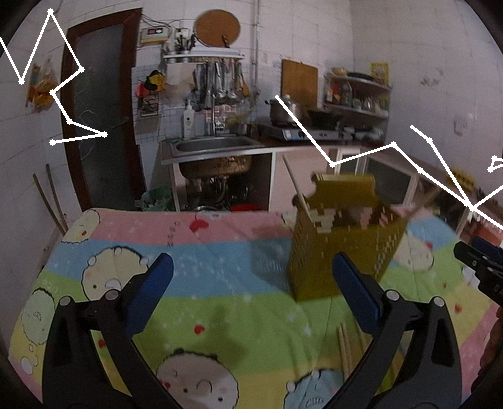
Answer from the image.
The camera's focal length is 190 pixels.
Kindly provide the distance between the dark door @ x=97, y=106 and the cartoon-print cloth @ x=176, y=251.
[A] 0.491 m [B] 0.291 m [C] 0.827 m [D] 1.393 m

[D] 1.393 m

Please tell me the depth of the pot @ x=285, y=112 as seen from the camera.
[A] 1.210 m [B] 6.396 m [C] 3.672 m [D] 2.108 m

[A] 1.210 m

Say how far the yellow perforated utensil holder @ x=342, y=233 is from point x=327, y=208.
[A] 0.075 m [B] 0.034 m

[A] 0.075 m

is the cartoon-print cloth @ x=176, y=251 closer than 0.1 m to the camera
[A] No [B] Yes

[A] No

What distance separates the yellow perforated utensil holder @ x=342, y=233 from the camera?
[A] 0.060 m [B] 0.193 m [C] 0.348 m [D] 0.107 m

[B] 0.193 m

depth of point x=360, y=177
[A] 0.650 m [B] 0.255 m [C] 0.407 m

[B] 0.255 m

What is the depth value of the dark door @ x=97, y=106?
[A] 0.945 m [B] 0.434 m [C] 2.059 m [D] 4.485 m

[A] 0.945 m

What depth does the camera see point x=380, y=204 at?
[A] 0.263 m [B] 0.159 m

[A] 0.263 m

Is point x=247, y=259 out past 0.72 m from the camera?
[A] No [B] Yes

[A] No

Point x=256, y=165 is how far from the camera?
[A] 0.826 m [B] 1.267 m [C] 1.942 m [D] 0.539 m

[B] 1.267 m

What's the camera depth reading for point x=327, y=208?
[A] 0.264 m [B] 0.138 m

[A] 0.264 m

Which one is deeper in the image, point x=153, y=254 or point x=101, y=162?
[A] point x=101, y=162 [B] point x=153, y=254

[A] point x=101, y=162

